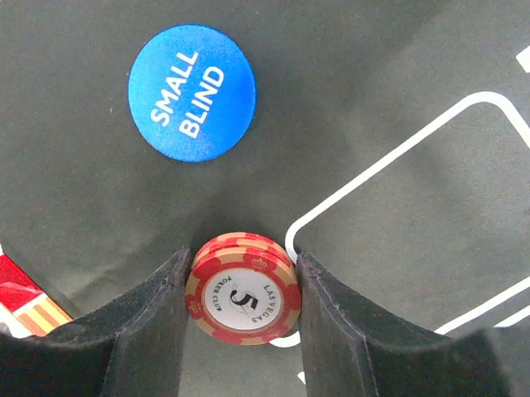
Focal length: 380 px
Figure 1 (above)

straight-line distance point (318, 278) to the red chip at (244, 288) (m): 0.027
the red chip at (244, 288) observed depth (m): 0.128
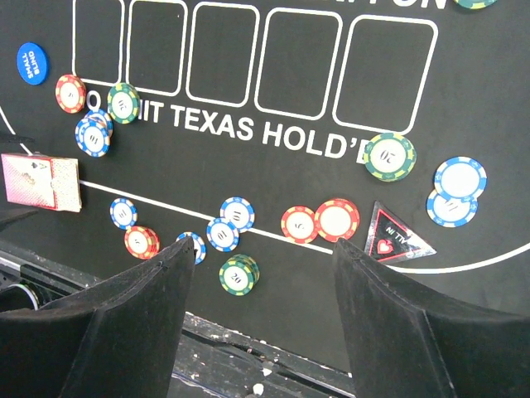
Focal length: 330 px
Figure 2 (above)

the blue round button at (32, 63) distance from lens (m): 0.399
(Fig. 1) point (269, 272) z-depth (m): 0.126
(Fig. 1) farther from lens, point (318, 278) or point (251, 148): point (251, 148)
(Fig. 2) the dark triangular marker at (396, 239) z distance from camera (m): 0.302
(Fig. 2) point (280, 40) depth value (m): 0.304
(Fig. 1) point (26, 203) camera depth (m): 0.162
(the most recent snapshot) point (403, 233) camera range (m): 0.300
